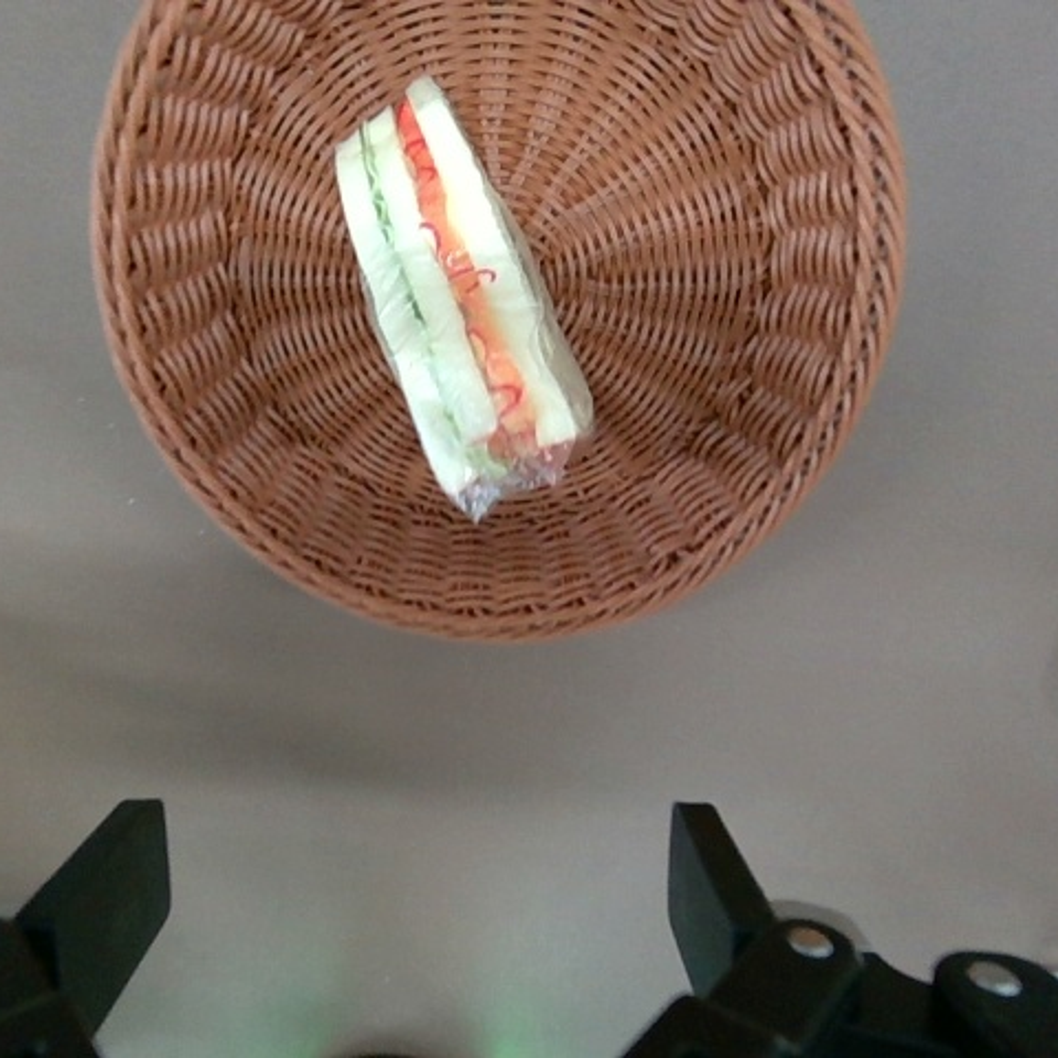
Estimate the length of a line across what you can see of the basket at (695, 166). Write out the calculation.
True span ≈ 29.1 cm
Edge pixels: (104, 319), (893, 319)
Span in pixels = 893 - 104 = 789 px
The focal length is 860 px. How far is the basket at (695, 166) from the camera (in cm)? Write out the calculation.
Depth = focal length × true span / span in pixels = 860 × 29.1 / 789 = 31.7 cm
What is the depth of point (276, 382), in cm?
37.5
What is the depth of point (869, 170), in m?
0.282
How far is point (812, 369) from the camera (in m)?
0.326
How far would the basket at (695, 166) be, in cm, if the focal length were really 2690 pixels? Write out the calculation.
Depth = focal length × true span / span in pixels = 2690 × 29.1 / 789 = 99.2 cm
